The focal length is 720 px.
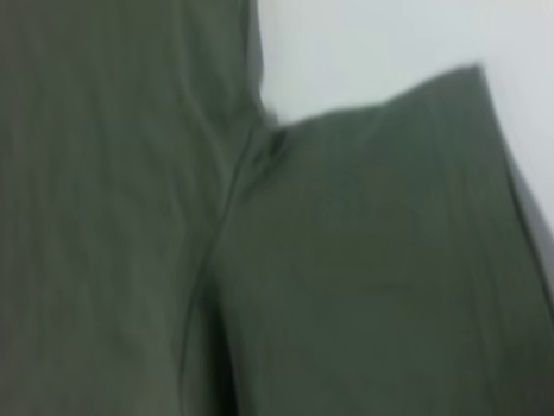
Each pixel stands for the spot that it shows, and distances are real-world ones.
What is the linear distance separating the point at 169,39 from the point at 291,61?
0.212ft

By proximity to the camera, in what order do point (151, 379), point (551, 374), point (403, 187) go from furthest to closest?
point (151, 379), point (403, 187), point (551, 374)

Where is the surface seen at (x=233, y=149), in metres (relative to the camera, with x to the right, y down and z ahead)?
(-0.017, -0.024, 0.292)

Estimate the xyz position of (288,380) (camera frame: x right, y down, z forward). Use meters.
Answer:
(0.004, 0.063, 0.261)

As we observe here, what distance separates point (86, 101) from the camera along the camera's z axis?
0.342 meters

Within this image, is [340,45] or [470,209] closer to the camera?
[470,209]

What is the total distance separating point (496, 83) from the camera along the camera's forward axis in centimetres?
24.0

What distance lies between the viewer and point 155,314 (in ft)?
0.978

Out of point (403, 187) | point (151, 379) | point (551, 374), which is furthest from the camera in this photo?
point (151, 379)

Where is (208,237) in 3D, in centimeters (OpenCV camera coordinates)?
(-2.7, 1.2, 29.0)

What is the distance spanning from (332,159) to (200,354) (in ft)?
0.299

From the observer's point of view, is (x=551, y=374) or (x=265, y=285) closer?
(x=551, y=374)

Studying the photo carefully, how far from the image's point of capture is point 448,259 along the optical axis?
0.238 meters

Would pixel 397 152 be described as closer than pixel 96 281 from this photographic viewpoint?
Yes

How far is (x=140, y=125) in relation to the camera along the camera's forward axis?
0.322m

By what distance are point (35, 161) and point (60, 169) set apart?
0.018 metres

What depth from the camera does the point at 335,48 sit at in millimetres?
275

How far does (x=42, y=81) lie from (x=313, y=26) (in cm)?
15.1

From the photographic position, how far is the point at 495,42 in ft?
0.795

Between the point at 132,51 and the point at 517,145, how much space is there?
181mm

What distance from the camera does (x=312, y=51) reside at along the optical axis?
281mm

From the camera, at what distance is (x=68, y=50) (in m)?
0.355

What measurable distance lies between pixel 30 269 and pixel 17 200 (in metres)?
0.036
